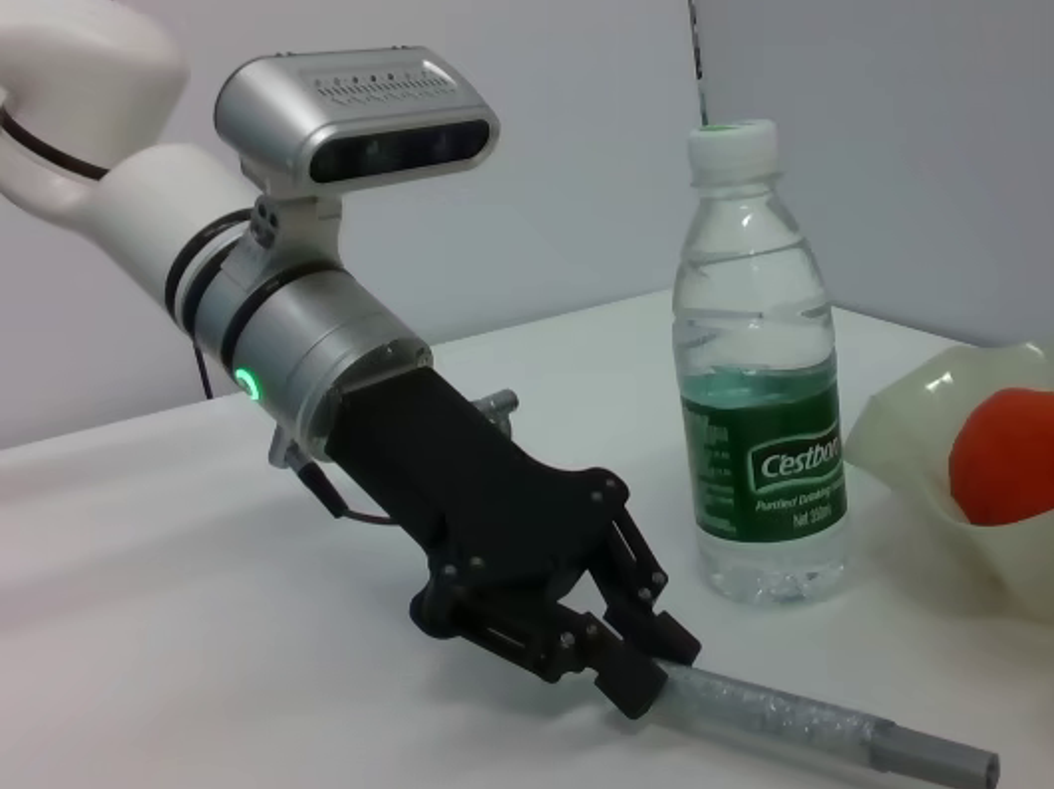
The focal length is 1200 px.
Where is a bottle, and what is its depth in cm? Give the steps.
Pixel: (752, 309)
Edge pixels: (737, 124), (774, 600)
Span in pixels = √((774 - 737)² + (600 - 124)²) = 477 px
True span ≈ 17.4 cm
Distance from the camera = focal length · true span / span in pixels = 1200 · 17.4 / 477 = 43.8 cm
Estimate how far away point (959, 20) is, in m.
0.68
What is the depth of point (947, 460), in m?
0.49
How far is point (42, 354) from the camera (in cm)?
80.6
